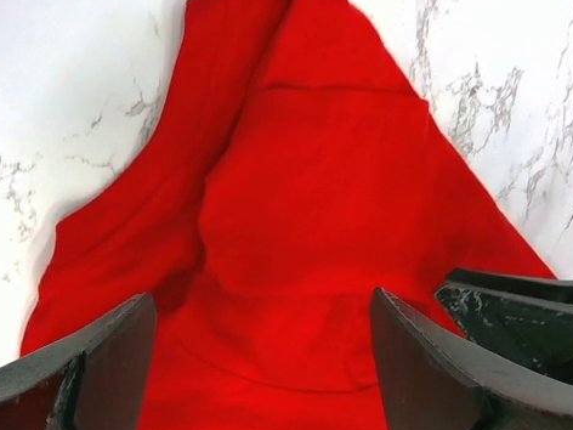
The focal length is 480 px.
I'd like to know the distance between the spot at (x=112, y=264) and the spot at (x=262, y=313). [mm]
Roughly 94 mm.
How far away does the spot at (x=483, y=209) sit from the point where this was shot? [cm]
The camera is 37.3 cm from the spot at (x=483, y=209).
